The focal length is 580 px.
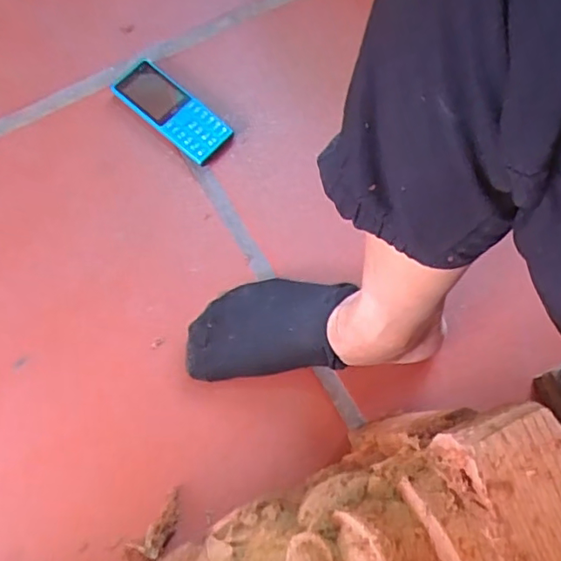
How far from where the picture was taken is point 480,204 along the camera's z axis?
235mm

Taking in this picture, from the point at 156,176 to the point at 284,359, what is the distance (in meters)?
0.229

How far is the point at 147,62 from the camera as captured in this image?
606 millimetres

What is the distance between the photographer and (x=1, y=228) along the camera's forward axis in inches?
22.33

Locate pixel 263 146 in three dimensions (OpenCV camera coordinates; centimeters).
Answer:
(-1.8, -13.9, 59.9)

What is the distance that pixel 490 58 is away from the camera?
0.566ft

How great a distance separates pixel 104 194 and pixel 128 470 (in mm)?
267

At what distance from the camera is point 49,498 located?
50.3 cm

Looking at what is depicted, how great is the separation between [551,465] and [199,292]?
372 millimetres

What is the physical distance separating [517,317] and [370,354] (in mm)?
167

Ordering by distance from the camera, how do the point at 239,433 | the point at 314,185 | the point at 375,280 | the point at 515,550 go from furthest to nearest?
the point at 314,185, the point at 239,433, the point at 375,280, the point at 515,550

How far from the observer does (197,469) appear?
20.09 inches

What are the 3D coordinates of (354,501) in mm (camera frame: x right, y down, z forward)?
(40, 121, 317)

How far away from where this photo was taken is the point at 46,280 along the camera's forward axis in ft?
1.827

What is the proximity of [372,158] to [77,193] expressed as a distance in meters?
0.400

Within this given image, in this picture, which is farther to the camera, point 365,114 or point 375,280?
point 375,280

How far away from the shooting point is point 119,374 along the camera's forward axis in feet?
1.734

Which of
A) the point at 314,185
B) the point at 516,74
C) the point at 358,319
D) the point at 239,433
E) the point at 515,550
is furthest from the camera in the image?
the point at 314,185

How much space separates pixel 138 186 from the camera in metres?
0.580

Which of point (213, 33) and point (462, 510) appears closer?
point (462, 510)

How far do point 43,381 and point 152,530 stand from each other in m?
0.166

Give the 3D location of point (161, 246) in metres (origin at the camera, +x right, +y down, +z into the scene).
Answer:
(-0.117, -0.033, 0.569)

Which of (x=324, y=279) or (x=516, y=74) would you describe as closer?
(x=516, y=74)
